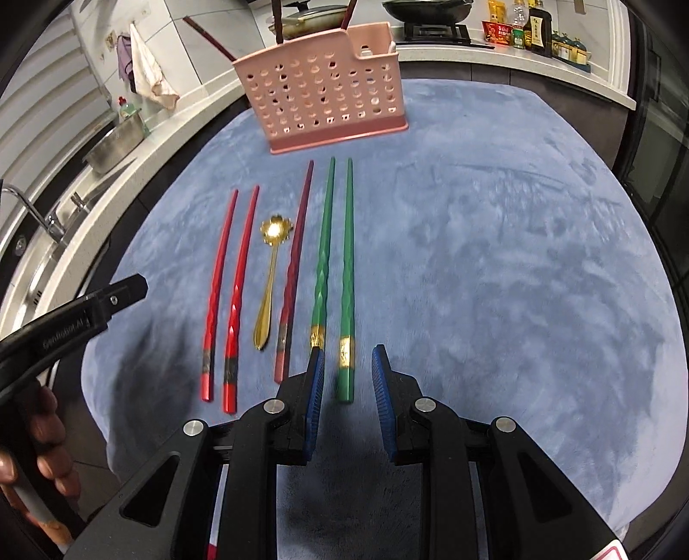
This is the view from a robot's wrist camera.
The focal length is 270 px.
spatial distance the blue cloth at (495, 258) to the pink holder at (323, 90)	256mm
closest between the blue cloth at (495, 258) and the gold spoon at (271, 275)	the blue cloth
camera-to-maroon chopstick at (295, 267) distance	202mm
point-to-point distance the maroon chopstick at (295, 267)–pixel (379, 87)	231mm
